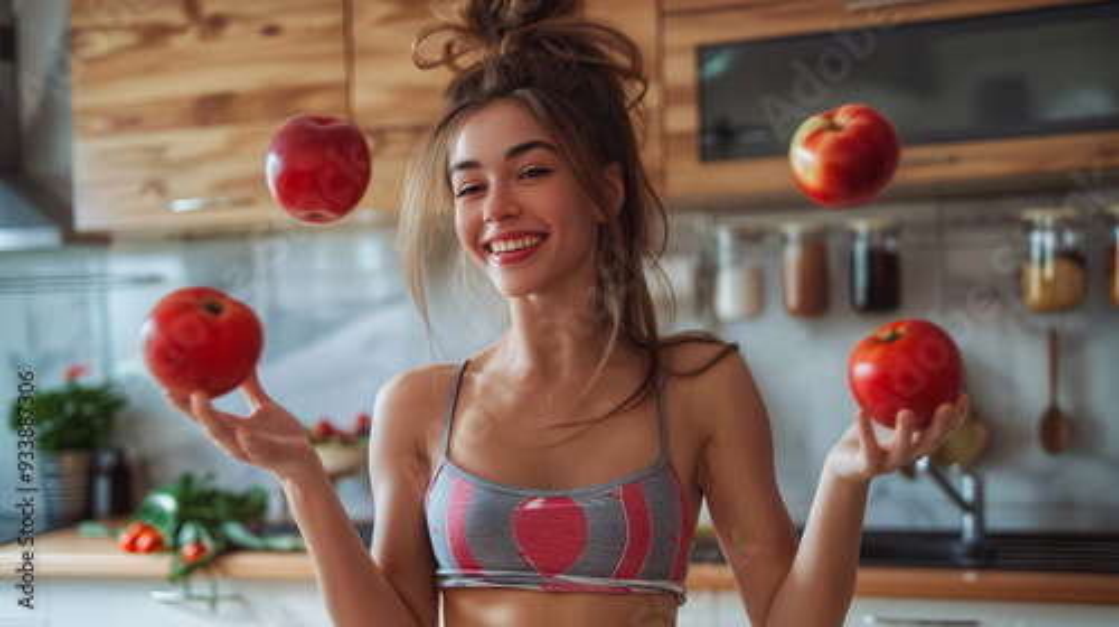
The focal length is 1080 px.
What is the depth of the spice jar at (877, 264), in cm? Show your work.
Edges: (874, 217), (874, 311)
True span ≈ 21.4 cm
Span in the image = 311 - 217 = 94 px
Depth = focal length * true span / span in the image = 1080 * 21.4 / 94 = 245.9 cm
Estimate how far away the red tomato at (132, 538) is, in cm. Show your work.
Edges: (140, 520), (124, 552)
True span ≈ 7.7 cm
Span in the image = sqrt((140 - 124)^2 + (552 - 520)^2) = 36 px
Depth = focal length * true span / span in the image = 1080 * 7.7 / 36 = 231.0 cm
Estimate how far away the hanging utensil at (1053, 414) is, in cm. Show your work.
Edges: (1054, 327), (1054, 454)
True span ≈ 28.1 cm
Span in the image = 454 - 327 = 127 px
Depth = focal length * true span / span in the image = 1080 * 28.1 / 127 = 239.0 cm
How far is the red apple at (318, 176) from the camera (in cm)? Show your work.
Edges: (318, 115), (318, 223)
True span ≈ 10.7 cm
Span in the image = 223 - 115 = 108 px
Depth = focal length * true span / span in the image = 1080 * 10.7 / 108 = 107.0 cm
